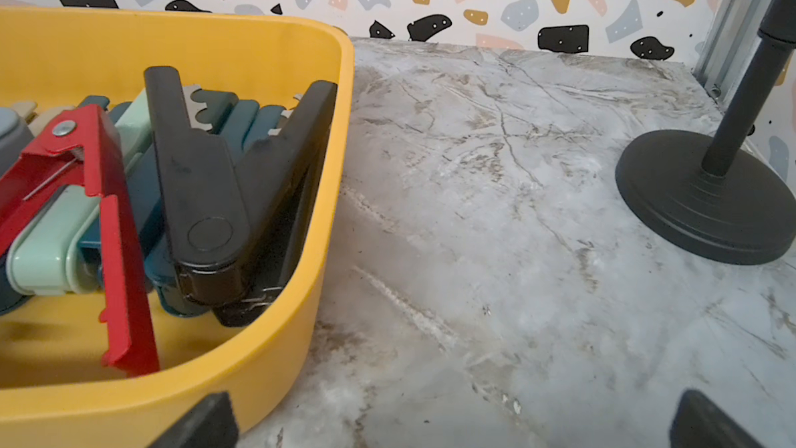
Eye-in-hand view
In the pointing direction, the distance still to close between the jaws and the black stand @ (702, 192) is 7.5 inches.
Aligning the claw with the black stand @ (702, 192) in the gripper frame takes 6.2 inches right and 2.3 inches down.
